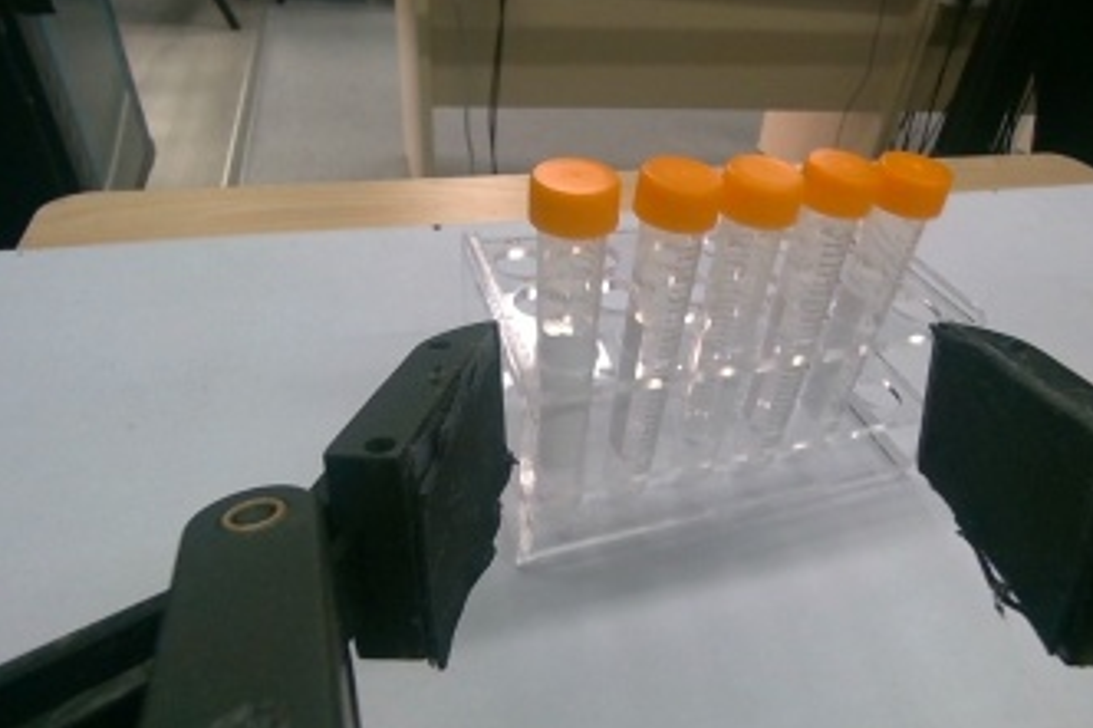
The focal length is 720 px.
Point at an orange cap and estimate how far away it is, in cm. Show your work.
Pixel: (577, 189)
Edge pixels: (531, 199), (620, 199)
Size in pixels = 620 - 531 = 89 px
True size: about 2.0 cm
Distance from the camera = focal length * true size / size in pixels = 720 * 2.0 / 89 = 16.2 cm
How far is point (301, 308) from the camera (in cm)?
30.9
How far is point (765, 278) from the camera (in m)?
0.194
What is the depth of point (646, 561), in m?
0.228
